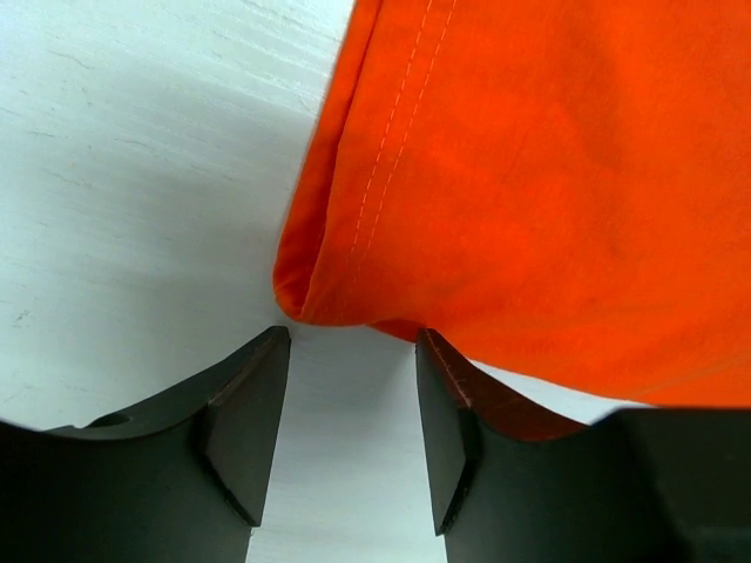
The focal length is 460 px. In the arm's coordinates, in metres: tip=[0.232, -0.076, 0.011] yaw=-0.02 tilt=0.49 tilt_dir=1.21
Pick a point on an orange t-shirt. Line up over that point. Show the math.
Orange t-shirt: pixel (525, 187)
Where the gripper would land: (348, 330)
Error right in the picture ~ 0.054 m
Error up in the picture ~ 0.047 m
Picture right, in the arm's axes = (cos(yaw), sin(yaw)) = (cos(-0.02), sin(-0.02)) = (1.000, -0.020)
Picture up, in the arm's axes = (-sin(yaw), cos(yaw)) = (0.020, 1.000)
Move = error right * picture right + error up * picture up = 0.054 * (1.000, -0.020) + 0.047 * (0.020, 1.000) = (0.055, 0.046) m
Goal = tip + move = (0.232, -0.076) + (0.055, 0.046) = (0.287, -0.030) m
Distance to move = sqrt(0.055**2 + 0.046**2) = 0.072 m
Lined up before moving (within 0.02 m)? 0.072 >= 0.02, so no
